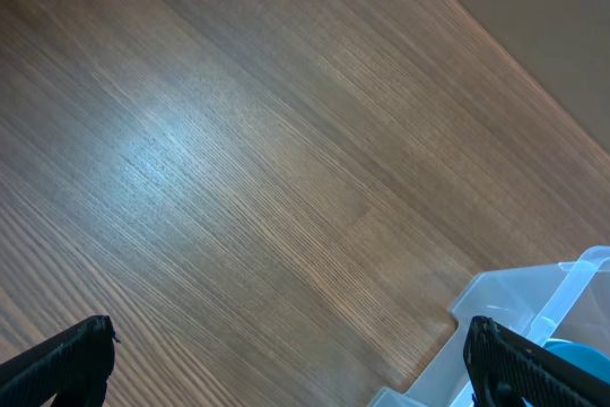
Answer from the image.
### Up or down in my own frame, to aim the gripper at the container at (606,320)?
Down.

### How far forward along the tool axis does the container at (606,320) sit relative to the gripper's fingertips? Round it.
7 inches.

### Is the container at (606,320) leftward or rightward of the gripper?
Right.

